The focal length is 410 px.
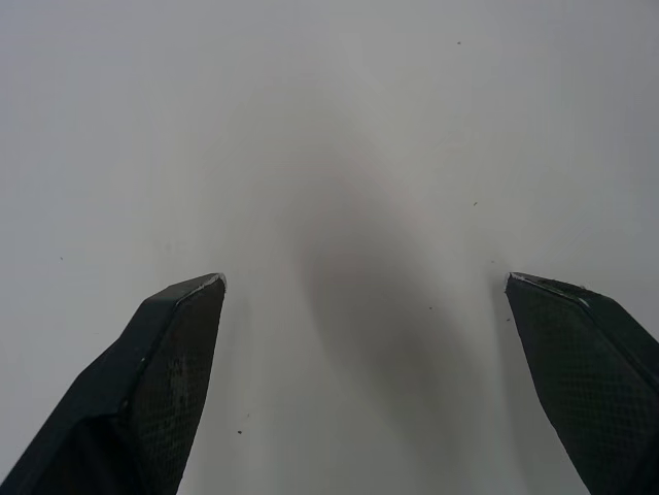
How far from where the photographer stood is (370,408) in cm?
10.3

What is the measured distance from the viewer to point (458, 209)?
0.115 m

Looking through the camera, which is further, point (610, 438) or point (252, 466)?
point (252, 466)

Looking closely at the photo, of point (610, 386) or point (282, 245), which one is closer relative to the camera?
point (610, 386)

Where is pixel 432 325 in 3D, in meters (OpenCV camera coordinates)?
(0.027, 0.020, 0.107)

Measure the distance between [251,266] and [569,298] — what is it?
0.084 m

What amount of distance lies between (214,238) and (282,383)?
50 millimetres

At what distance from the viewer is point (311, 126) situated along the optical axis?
0.437 ft

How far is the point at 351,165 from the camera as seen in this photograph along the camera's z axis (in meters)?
0.127

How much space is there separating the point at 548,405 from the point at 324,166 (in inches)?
3.37

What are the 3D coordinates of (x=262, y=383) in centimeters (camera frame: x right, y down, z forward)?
(-1.9, 3.7, 11.1)

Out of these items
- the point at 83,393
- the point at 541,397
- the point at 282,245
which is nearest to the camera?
the point at 83,393

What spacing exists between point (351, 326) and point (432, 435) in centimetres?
3.3

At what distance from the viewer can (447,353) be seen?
104 mm

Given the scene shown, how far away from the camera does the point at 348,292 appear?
115 mm

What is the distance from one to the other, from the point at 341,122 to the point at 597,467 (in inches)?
4.24

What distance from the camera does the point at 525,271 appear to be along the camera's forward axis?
0.353 ft

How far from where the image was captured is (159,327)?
0.221ft

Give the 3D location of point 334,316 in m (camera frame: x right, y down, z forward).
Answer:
(0.001, 0.019, 0.112)

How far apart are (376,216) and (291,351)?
46 mm

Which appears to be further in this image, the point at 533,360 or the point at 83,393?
the point at 533,360

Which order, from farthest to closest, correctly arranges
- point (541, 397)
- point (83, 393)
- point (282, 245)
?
point (282, 245)
point (541, 397)
point (83, 393)

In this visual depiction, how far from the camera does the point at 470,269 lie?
0.110 m
